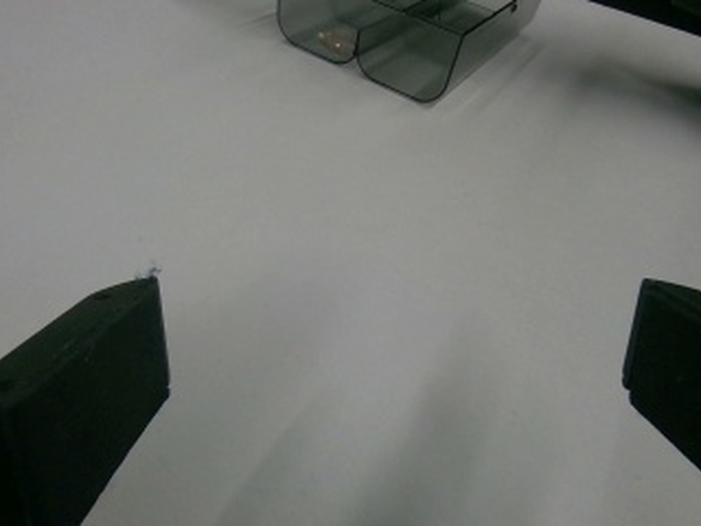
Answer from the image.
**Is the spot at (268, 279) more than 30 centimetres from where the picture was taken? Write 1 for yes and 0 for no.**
0

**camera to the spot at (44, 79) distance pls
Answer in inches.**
About 9.5 inches.

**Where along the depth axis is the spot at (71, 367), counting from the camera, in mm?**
About 64 millimetres.

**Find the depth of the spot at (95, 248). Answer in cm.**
About 17.5 centimetres.

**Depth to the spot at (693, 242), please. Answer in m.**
About 0.235 metres.

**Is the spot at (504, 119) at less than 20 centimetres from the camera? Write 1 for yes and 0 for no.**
0

